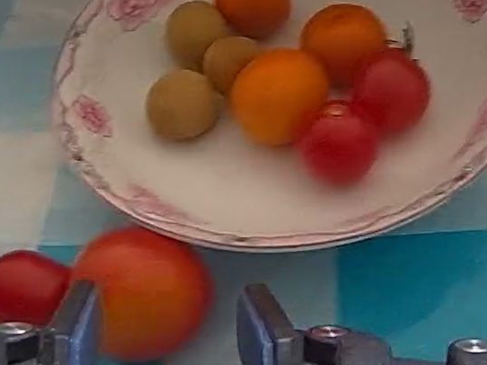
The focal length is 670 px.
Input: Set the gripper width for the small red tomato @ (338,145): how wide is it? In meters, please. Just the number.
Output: 0.024
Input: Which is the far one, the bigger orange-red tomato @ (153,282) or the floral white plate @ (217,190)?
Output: floral white plate
